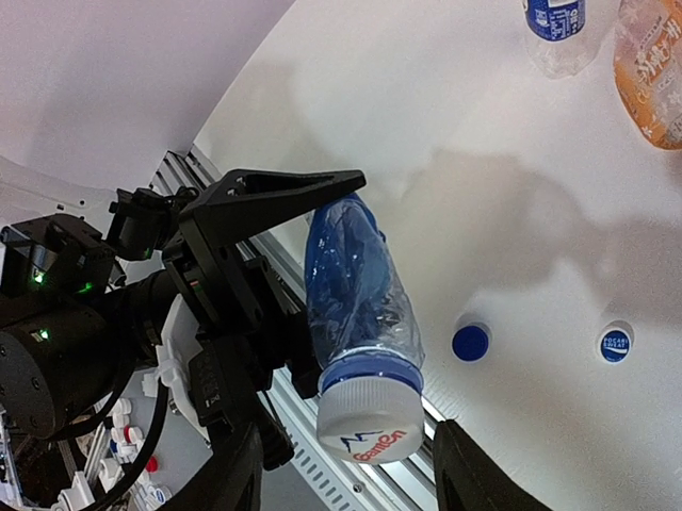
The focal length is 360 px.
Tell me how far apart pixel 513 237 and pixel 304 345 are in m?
0.20

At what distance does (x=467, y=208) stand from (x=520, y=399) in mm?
175

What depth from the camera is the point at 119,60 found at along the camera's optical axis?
442 millimetres

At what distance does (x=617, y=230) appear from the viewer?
0.24 metres

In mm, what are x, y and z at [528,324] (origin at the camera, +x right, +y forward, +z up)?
(153, 270, -58)

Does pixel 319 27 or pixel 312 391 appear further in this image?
pixel 319 27

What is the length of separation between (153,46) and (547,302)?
63.6 cm

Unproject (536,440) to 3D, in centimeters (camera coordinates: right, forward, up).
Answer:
(16.2, 24.6, -15.5)

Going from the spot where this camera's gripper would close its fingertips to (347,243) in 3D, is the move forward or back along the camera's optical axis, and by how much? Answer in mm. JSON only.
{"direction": "forward", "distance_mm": 51}

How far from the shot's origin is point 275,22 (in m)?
0.57

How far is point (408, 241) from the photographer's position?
1.112ft

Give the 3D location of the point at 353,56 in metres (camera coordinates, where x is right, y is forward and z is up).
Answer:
(0.013, 0.415, 0.250)

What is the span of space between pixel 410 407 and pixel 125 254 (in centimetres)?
40.6

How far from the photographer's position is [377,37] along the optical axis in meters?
0.40

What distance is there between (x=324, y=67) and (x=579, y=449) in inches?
20.00

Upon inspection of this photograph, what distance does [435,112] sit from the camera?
0.34m

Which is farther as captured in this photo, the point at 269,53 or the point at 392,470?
the point at 269,53

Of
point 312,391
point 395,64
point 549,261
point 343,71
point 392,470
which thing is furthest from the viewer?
point 343,71

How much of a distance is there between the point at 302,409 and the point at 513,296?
24.5 cm

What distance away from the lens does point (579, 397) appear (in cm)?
23.6

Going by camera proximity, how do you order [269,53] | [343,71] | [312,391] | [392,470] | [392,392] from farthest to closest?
[269,53]
[343,71]
[392,470]
[312,391]
[392,392]

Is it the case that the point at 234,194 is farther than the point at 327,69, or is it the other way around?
the point at 327,69

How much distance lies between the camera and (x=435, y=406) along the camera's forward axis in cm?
29.8

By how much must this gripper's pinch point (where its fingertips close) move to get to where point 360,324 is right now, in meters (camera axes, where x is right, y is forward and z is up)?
(0.005, 0.021, 0.030)

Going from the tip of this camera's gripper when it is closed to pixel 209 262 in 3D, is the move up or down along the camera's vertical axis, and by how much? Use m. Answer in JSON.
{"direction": "up", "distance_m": 0.049}

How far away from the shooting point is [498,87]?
1.027 ft

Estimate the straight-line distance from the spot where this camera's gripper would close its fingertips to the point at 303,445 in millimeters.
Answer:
312
